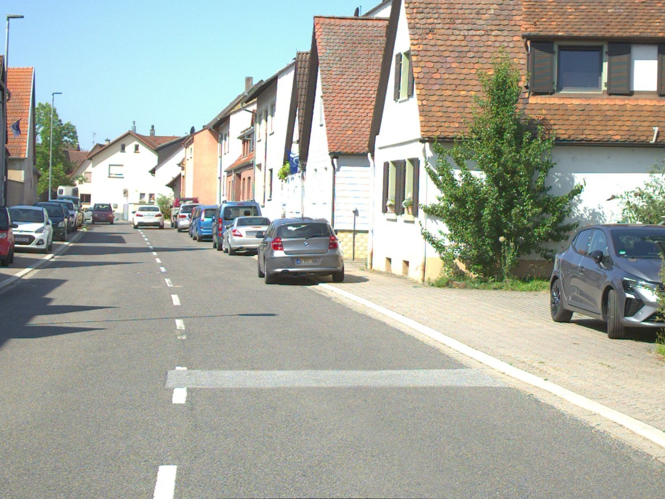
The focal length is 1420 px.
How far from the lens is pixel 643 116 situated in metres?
30.6

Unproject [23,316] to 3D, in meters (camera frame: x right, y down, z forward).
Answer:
(-4.64, 0.99, 21.31)

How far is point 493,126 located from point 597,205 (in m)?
2.80

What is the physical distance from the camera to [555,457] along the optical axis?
31.1 ft

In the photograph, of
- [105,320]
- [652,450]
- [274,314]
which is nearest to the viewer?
[652,450]

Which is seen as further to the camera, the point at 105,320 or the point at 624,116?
the point at 624,116

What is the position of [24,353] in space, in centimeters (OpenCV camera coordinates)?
(-347, 116, 1603)

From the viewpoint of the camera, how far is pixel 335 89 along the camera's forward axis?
4564 cm

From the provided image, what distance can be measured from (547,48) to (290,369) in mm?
18089

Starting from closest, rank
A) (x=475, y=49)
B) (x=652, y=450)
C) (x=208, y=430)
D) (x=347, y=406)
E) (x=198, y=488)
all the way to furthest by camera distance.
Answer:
(x=198, y=488)
(x=652, y=450)
(x=208, y=430)
(x=347, y=406)
(x=475, y=49)

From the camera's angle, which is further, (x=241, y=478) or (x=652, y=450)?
(x=652, y=450)

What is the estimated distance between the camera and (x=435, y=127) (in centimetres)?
3080

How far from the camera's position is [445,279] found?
3085 centimetres

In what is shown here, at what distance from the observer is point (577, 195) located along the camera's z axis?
99.7 ft

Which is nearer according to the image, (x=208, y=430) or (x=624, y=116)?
(x=208, y=430)

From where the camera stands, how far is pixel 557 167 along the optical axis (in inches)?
1176

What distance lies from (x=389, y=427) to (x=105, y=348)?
268 inches

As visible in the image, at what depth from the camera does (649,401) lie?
1211 centimetres

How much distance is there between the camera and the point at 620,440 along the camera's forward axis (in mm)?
10114

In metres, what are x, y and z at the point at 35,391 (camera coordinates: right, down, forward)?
(-2.65, 1.26, 12.68)

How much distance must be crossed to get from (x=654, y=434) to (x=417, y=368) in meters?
5.06

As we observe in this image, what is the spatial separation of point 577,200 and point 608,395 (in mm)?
17366

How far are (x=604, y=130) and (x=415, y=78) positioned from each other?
19.1ft
